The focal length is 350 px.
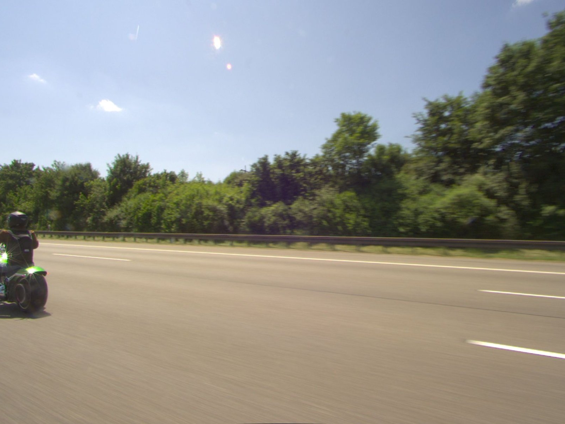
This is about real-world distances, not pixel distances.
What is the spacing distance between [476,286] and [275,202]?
21086mm

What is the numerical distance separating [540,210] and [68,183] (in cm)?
4494

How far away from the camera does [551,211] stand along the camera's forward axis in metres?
17.3

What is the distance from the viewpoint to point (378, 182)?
25.5 meters

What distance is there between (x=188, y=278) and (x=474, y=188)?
18.4 metres

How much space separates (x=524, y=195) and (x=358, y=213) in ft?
30.6

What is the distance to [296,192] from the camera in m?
29.1

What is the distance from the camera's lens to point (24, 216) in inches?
1800

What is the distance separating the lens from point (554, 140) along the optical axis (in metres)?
17.9

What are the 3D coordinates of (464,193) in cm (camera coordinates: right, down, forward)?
(1012, -98, 1940)

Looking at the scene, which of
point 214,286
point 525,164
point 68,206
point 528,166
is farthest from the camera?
point 68,206

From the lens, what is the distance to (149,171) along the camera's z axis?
42287mm

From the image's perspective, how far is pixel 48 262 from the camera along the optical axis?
17.1ft

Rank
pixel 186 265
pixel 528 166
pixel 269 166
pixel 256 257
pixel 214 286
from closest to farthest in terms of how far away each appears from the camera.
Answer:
pixel 214 286 → pixel 186 265 → pixel 256 257 → pixel 528 166 → pixel 269 166

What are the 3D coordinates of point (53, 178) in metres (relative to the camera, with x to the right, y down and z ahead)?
(-30.43, -4.20, 45.84)

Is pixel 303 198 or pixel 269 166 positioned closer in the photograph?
pixel 303 198

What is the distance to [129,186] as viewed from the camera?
39.7m

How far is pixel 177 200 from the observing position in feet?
102

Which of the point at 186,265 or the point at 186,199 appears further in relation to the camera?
the point at 186,199

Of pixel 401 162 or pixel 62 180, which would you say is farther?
pixel 62 180

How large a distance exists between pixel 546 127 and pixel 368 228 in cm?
1138

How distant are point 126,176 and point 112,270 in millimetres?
32386

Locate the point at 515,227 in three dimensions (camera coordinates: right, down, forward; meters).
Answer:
(12.57, 0.79, 18.80)
